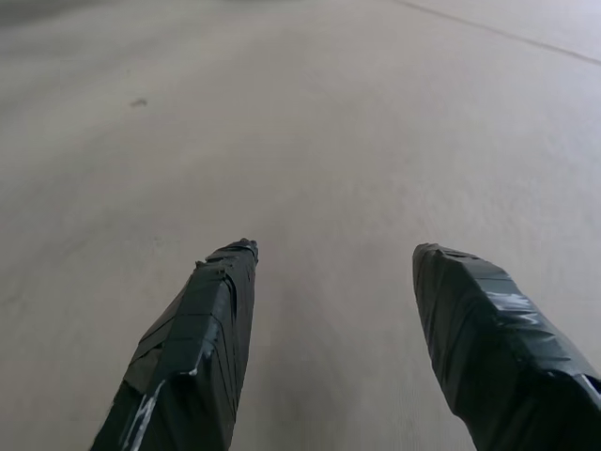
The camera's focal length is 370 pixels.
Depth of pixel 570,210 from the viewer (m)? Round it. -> about 0.15 m
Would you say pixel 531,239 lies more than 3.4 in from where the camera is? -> yep
